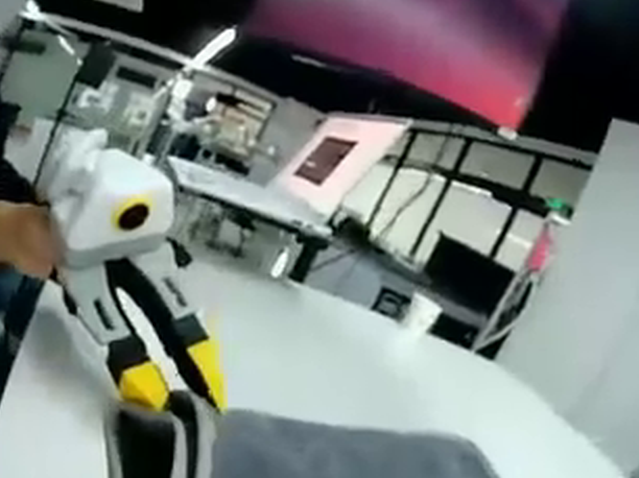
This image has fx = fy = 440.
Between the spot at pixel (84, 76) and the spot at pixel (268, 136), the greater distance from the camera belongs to the spot at pixel (268, 136).
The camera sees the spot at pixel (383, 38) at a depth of 0.8 metres.
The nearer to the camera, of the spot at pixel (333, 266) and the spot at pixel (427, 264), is the spot at pixel (333, 266).
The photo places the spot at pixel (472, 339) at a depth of 2.8 metres.
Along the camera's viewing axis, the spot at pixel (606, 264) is 2.4 metres out.
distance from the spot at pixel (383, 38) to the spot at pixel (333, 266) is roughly 1.9 metres
